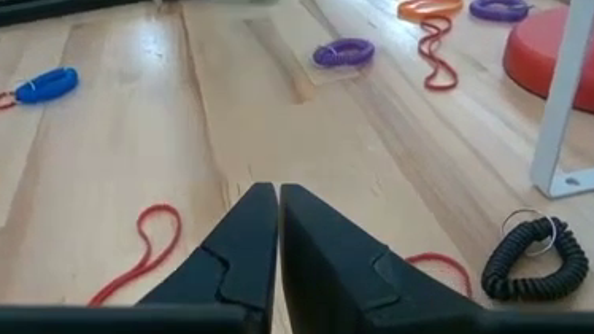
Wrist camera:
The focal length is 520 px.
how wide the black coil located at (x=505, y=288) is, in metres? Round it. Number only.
0.04
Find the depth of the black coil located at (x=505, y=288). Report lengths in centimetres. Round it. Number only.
23
